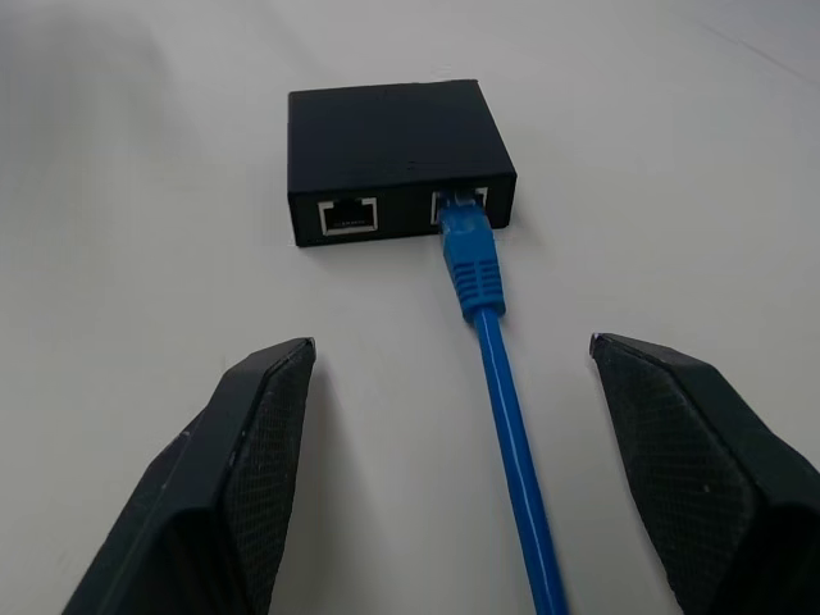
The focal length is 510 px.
1. Judging by the image, how wide do you think the small black box is? In centimetres, please. A rough figure will do. Leave out the unit.
6
2. What depth does the camera see the small black box at? In centimetres, please. A rough figure will do. Leave out the unit.
14
